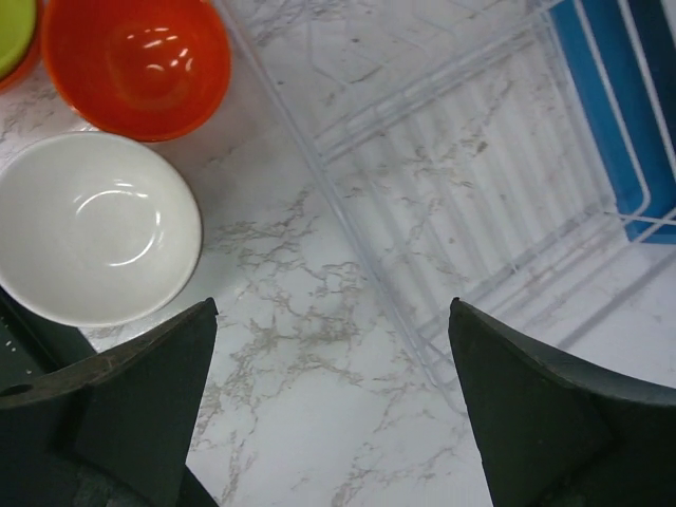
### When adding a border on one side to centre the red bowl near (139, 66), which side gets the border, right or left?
left

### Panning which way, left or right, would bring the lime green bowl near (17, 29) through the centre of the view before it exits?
left

